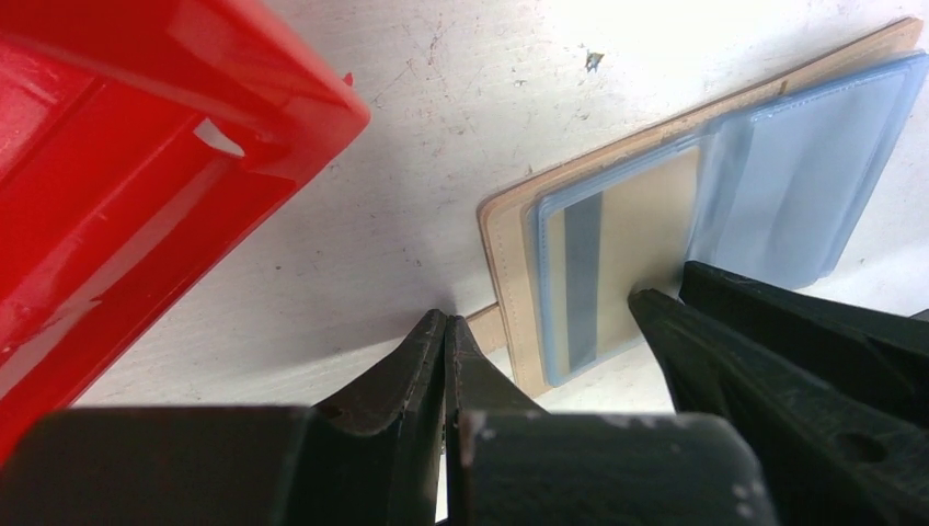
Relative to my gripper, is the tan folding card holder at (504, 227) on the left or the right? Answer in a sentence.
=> In the photo, the tan folding card holder is found to the right of the gripper.
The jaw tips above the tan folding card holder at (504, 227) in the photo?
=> No.
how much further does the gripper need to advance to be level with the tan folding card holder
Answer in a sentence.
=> The gripper's remaining advance to be level with the tan folding card holder is 1.6 cm.
